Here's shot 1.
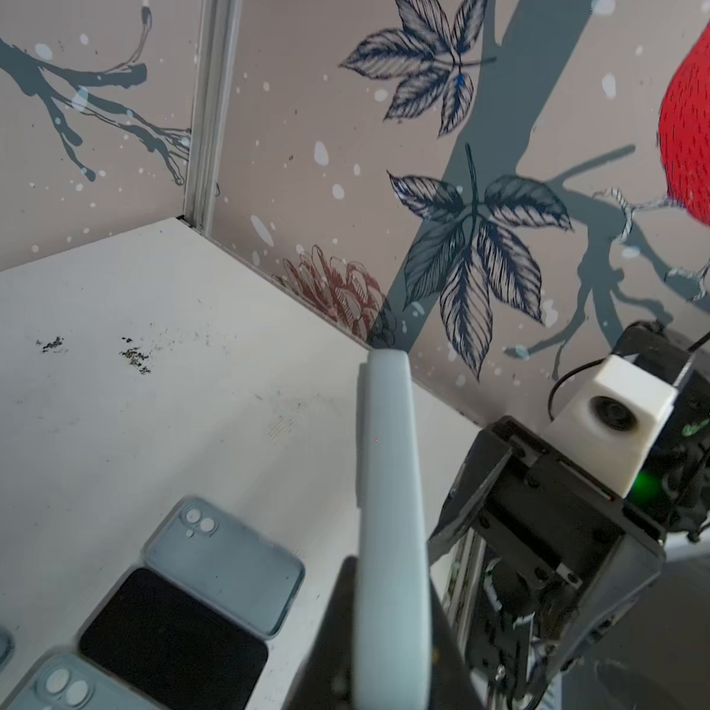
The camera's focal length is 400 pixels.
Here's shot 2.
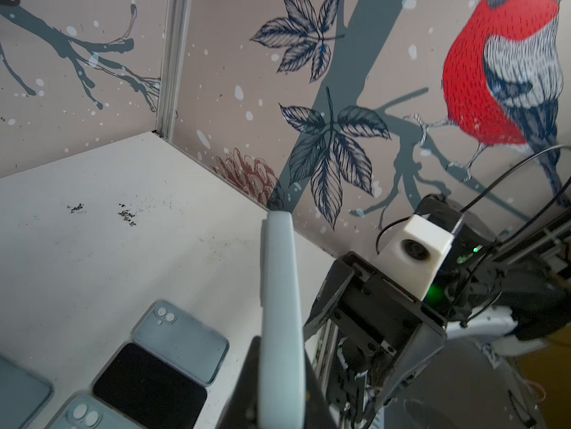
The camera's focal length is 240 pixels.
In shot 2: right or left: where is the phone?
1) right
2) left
2
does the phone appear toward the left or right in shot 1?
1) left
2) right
1
